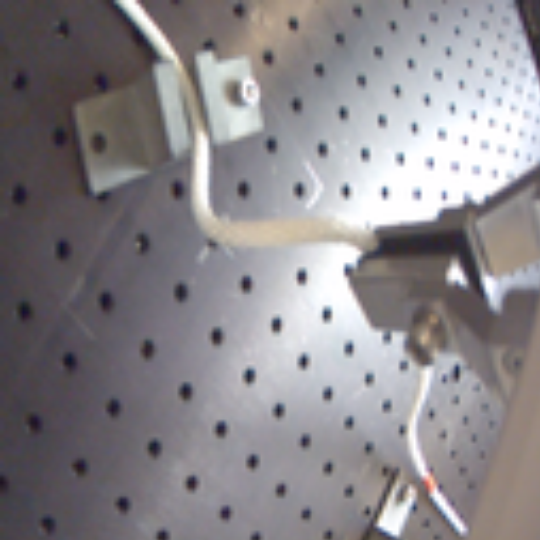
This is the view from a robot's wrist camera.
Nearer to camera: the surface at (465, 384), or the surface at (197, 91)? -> the surface at (197, 91)
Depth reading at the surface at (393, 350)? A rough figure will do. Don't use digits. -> eleven inches
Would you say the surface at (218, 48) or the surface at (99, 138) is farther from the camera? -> the surface at (218, 48)
